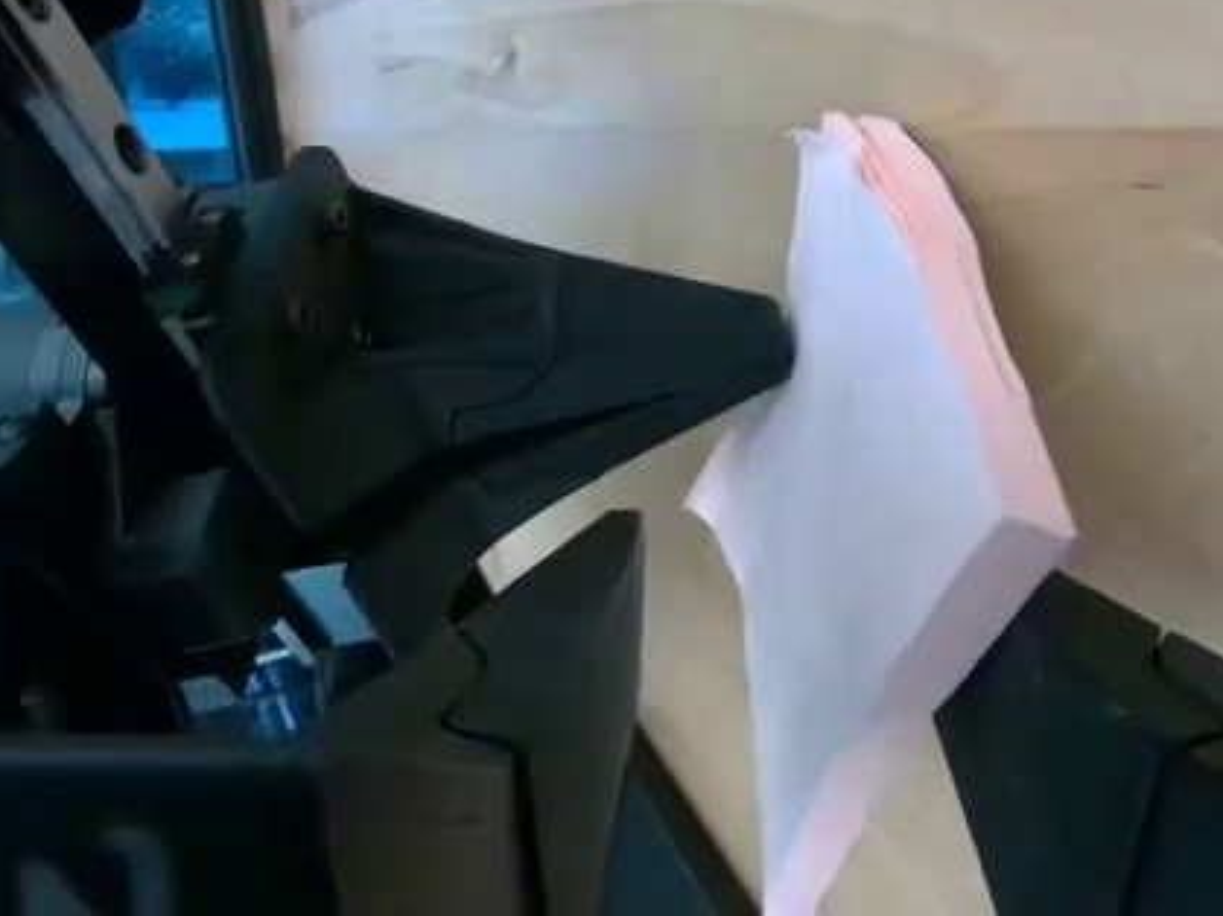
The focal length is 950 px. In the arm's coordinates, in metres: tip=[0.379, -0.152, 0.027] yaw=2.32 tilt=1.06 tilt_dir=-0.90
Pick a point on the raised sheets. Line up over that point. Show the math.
Raised sheets: at (894, 506)
Going straight down, the gripper lands at: (952, 519)
Gap right in the image ~ 0.012 m (as if seen from straight overhead; perspective puts the point's pixel left of the landing spot)
Gap up in the image ~ 0.010 m
Image right, in the arm's axes = (cos(yaw), sin(yaw)) = (cos(2.32), sin(2.32)) = (-0.681, 0.732)
Image up, in the arm's axes = (-sin(yaw), cos(yaw)) = (-0.732, -0.681)
Move = gap right * image right + gap up * image up = 0.012 * (-0.681, 0.732) + 0.010 * (-0.732, -0.681) = (-0.015, 0.002) m
New position = tip + move = (0.379, -0.152) + (-0.015, 0.002) = (0.364, -0.150) m
Length of the move = sqrt((-0.015)**2 + 0.002**2) = 0.015 m
Already lined up (within 0.02 m)? 0.015 < 0.02, so yes
